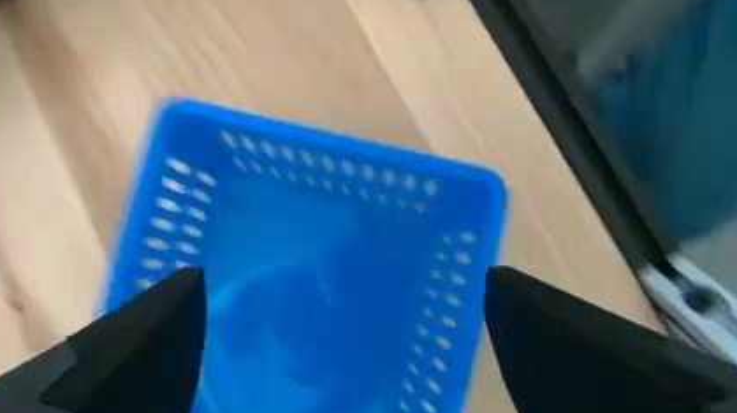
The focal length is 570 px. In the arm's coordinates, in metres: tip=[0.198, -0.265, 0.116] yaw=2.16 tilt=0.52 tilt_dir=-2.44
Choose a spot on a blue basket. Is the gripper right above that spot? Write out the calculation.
Blue basket: pixel (336, 229)
Where the gripper would land: (339, 289)
Gap right in the image: about -0.001 m
Gap up in the image: about 0.024 m
Image right, in the arm's axes = (cos(yaw), sin(yaw)) = (cos(2.16), sin(2.16)) = (-0.556, 0.831)
Image up, in the arm's axes = (-sin(yaw), cos(yaw)) = (-0.831, -0.556)
Move = gap right * image right + gap up * image up = -0.001 * (-0.556, 0.831) + 0.024 * (-0.831, -0.556) = (-0.019, -0.014) m
Goal = tip + move = (0.198, -0.265) + (-0.019, -0.014) = (0.179, -0.279) m
Length of the move = sqrt((-0.019)^2 + (-0.014)^2) = 0.024 m
Lined up (within 0.02 m)? 0.024 >= 0.02, so no
